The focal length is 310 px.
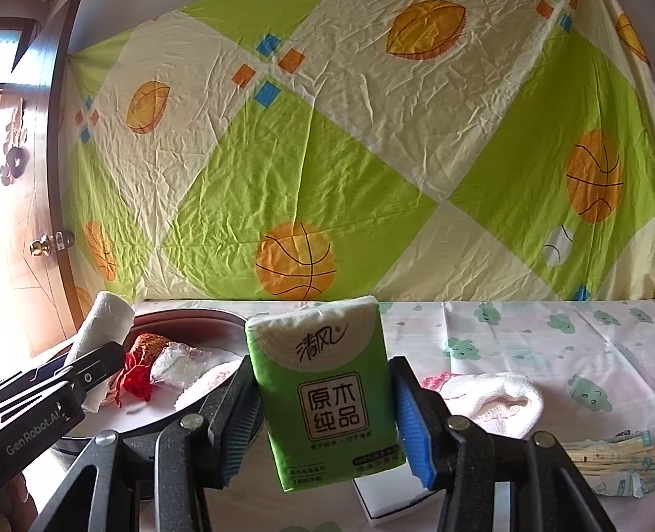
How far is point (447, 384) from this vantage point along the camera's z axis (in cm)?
23.4

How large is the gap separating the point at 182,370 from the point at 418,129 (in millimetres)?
444

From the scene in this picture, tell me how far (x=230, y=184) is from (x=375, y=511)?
506 mm

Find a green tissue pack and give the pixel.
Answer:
(327,389)

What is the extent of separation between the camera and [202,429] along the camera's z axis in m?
0.067

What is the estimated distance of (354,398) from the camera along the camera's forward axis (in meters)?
0.095

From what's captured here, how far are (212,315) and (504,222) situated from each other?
17.86 inches

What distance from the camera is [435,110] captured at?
391mm

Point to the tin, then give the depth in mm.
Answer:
[201, 315], 374 mm

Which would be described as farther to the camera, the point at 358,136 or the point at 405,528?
the point at 358,136

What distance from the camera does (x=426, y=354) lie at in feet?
1.097

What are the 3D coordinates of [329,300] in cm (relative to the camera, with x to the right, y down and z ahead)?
(0.3, 6.2, 53.7)

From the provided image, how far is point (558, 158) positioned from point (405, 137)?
0.856 ft

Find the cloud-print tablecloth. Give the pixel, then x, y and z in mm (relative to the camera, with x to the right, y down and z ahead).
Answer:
[568,340], at (315, 90, 296)

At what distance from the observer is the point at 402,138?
1.359 ft

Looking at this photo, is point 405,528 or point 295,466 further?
point 405,528

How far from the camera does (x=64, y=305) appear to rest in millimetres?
665

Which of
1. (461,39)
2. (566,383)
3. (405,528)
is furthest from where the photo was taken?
(461,39)

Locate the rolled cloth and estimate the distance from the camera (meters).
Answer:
(104,325), 0.152 meters

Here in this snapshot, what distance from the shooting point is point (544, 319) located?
0.363 meters

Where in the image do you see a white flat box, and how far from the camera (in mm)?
(389,498), 134 mm

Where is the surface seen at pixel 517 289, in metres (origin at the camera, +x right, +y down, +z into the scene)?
(0.320, 0.035, 0.440)
